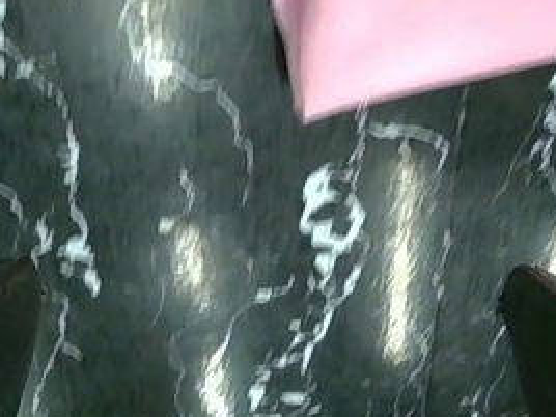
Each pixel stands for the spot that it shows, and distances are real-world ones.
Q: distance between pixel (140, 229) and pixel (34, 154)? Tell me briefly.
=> distance from pixel (140, 229) to pixel (34, 154) is roughly 4.8 cm
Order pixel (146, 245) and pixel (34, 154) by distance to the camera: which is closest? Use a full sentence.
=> Comparing pixel (146, 245) and pixel (34, 154), the smaller distance from the camera belongs to pixel (34, 154).
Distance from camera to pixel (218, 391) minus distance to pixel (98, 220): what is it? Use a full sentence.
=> The difference in camera distance, pixel (218, 391) minus pixel (98, 220), is 7.6 cm.
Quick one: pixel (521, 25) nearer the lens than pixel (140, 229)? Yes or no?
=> yes
